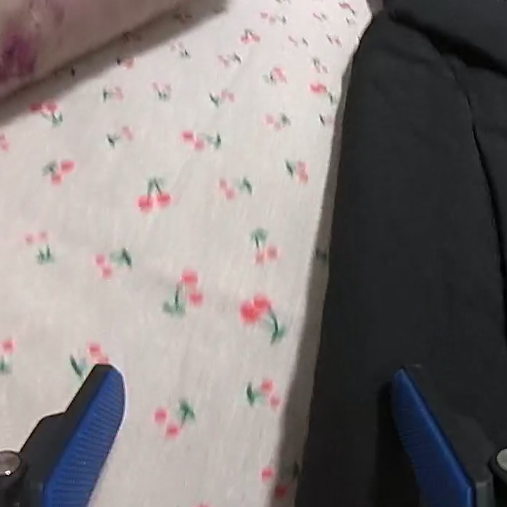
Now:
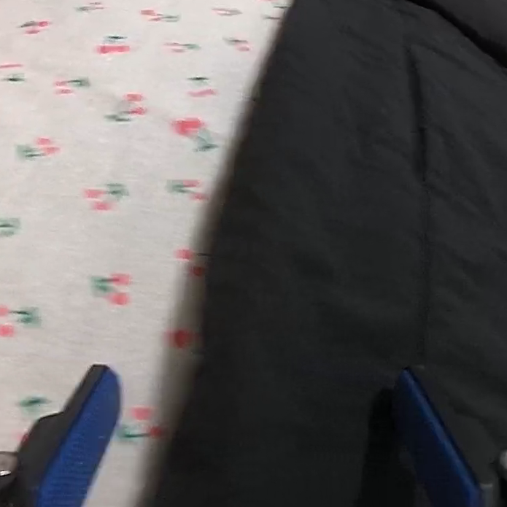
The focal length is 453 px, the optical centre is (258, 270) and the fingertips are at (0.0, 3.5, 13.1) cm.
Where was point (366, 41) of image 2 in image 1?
[434, 143]
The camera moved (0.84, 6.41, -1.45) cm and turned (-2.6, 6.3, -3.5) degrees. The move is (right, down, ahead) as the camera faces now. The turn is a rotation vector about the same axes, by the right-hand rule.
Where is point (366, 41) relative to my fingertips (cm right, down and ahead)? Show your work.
Same point in image 1: (434, 143)
Lens distortion: too large to triangulate
Depth ~ 23.5 cm
Right of the camera ~ 6.3 cm
Down from the camera ~ -13.4 cm
From the fingertips = (right, down, depth) - fingertips = (6.3, -13.4, 23.5) - (0.0, 3.5, 13.1) = (6.3, -16.9, 10.4) cm
Is that point where the fingertips would close? no
